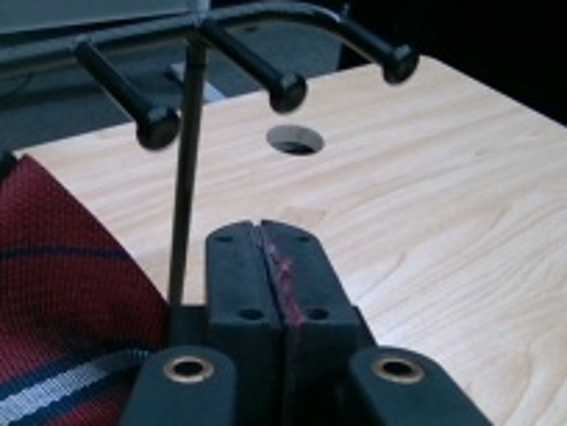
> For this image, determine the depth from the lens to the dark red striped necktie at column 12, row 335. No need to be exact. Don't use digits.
nine centimetres
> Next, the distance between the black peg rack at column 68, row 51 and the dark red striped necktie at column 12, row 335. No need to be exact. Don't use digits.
eleven centimetres
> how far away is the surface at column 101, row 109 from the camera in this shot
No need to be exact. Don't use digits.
one hundred seventy-two centimetres
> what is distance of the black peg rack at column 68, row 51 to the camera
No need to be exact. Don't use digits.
eighteen centimetres
